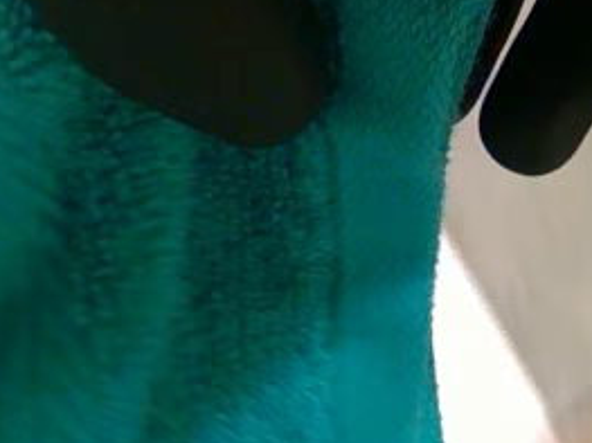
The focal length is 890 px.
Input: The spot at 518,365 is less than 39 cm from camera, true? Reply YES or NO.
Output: NO
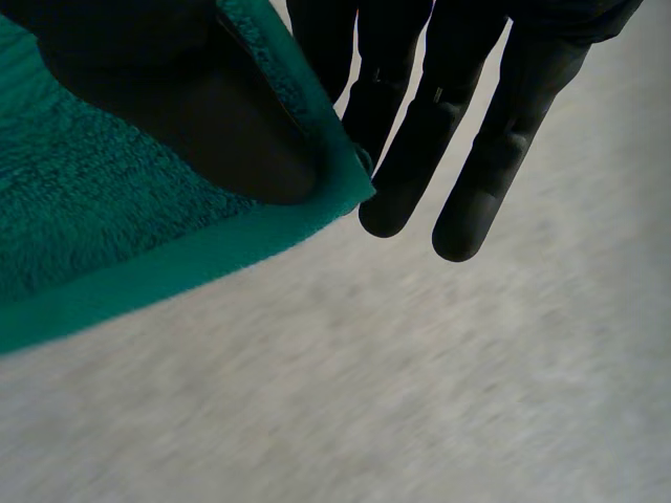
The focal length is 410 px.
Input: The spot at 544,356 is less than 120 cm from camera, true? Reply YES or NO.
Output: YES
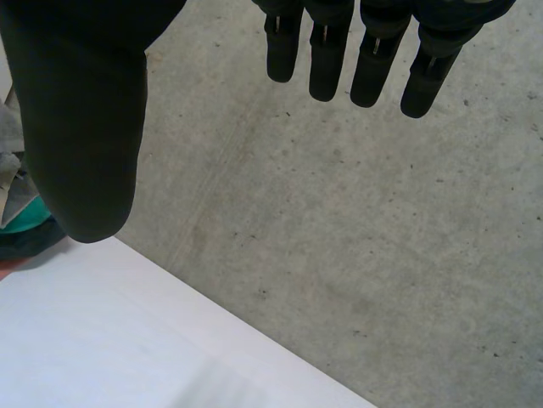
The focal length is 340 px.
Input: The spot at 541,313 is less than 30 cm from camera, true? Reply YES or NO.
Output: NO
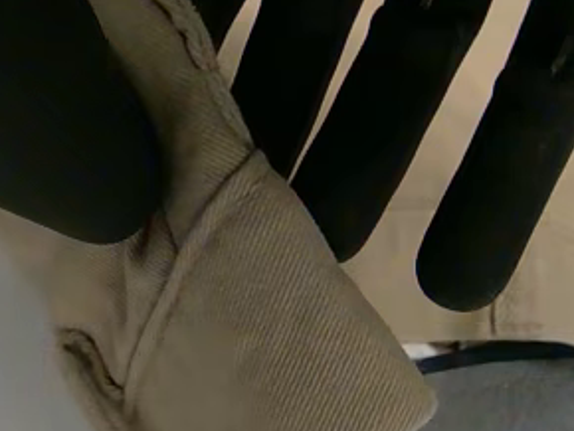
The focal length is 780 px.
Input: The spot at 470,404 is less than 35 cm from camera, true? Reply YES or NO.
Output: YES
